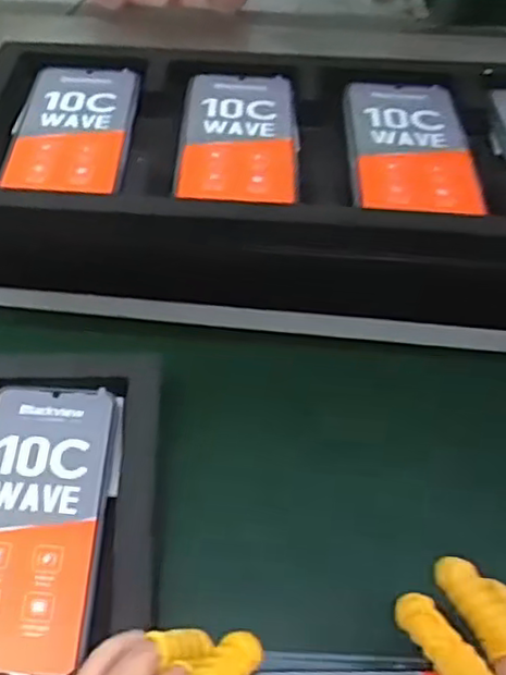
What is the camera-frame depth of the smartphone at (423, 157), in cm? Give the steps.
Opposite edges: (347, 86), (486, 212)
Physical size across the view: about 12.8 cm
Size in the image = sqrt((486 - 347)^2 + (212 - 86)^2) = 188 px
Focal length: about 730 px
Distance from the camera = focal length * physical size / size in the image = 730 * 12.8 / 188 = 49.7 cm
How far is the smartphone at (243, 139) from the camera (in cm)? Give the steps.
Opposite edges: (236, 76), (236, 201)
Physical size across the view: about 8.8 cm
Size in the image = 201 - 76 = 125 px
Distance from the camera = focal length * physical size / size in the image = 730 * 8.8 / 125 = 51.4 cm
